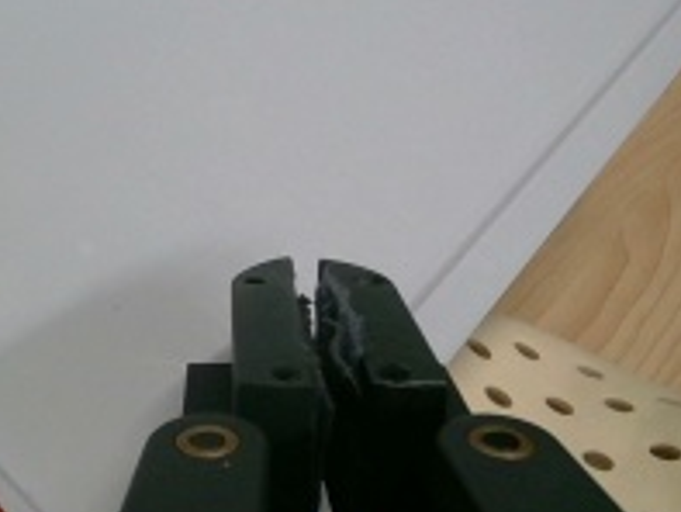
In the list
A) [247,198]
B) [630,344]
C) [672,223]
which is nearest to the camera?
[247,198]

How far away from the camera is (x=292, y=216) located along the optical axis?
125mm

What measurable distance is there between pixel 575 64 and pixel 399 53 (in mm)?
42

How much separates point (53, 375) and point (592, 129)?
11.5cm

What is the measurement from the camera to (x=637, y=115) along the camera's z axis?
167 millimetres

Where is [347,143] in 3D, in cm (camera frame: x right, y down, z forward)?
(0.1, -2.0, 13.6)

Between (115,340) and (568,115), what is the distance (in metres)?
0.104

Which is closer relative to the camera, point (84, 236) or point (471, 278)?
point (84, 236)

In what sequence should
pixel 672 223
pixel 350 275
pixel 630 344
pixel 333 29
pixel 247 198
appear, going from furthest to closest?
pixel 672 223, pixel 630 344, pixel 333 29, pixel 247 198, pixel 350 275

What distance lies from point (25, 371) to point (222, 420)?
37 mm

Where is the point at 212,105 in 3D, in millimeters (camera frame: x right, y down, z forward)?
(-22, -26, 128)

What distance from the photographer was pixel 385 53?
0.492ft

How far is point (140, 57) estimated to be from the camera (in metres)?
0.127

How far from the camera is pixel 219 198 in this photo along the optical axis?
0.121m

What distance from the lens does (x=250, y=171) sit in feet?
0.411

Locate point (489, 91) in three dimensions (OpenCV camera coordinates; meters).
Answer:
(0.028, -0.032, 0.156)

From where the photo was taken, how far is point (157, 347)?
0.102m

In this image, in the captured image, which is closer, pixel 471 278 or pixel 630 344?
pixel 471 278

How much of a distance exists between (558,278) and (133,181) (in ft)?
0.979

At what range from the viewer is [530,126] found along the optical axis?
0.155 m

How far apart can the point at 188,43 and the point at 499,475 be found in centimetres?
9.5

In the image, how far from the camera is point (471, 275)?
0.130 meters
